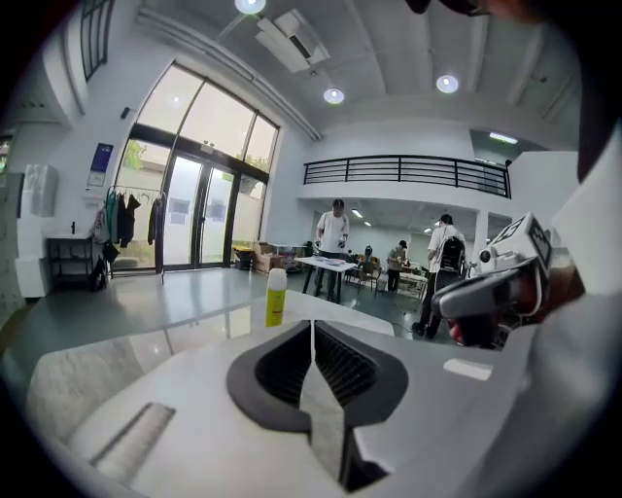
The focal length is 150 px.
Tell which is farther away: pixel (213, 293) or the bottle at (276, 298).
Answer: pixel (213, 293)
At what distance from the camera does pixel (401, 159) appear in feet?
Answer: 10.4
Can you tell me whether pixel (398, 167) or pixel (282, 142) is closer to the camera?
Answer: pixel (398, 167)
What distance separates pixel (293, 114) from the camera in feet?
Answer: 11.4
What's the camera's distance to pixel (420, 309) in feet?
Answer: 7.8
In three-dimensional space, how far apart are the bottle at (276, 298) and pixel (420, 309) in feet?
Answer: 10.4
